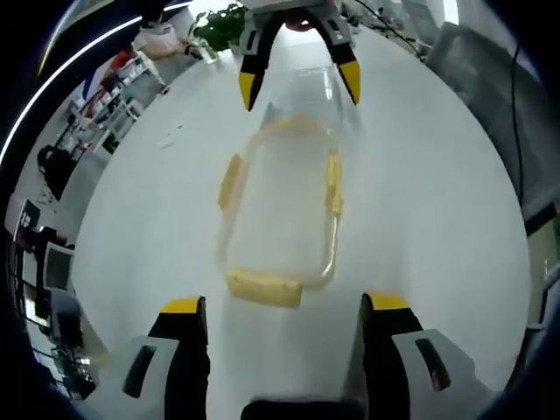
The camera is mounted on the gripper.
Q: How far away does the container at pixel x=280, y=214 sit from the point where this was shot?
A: 170 mm
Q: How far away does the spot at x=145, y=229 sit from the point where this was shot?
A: 219 mm
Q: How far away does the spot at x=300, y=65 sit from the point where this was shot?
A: 330 mm
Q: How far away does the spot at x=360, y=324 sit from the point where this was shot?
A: 111 mm
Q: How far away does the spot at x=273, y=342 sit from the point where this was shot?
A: 120 mm
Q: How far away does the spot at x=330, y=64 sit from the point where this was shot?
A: 303 mm
